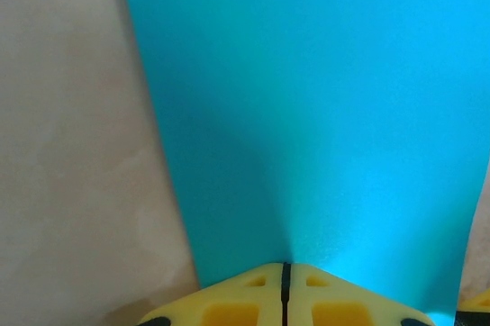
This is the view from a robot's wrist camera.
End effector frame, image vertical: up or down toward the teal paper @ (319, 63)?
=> To point right at the teal paper, the image-frame shift for the gripper is up.
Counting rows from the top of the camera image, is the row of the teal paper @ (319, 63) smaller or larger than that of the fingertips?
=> The row number is smaller for the teal paper @ (319, 63).
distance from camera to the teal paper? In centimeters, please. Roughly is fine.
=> From where the picture was taken, the teal paper is about 8 centimetres away.
